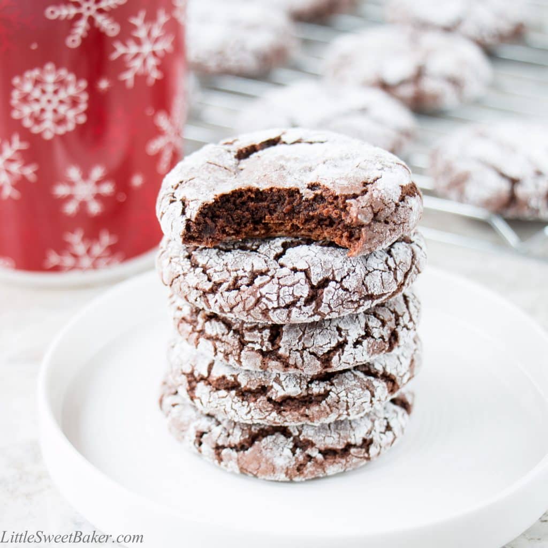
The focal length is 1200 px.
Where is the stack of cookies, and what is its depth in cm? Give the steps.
Location: (291, 301)
Opposite edges: (289, 479), (294, 128)
Size in the image = √((294 − 289)² + (479 − 128)²) = 351 px
Actual size ≈ 8.0 cm
Distance from the camera = focal length × actual size ÷ size in the image = 1200 × 8.0 ÷ 351 = 27.4 cm
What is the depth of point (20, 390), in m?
0.331
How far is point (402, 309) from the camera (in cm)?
28.5
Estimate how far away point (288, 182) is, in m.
0.268
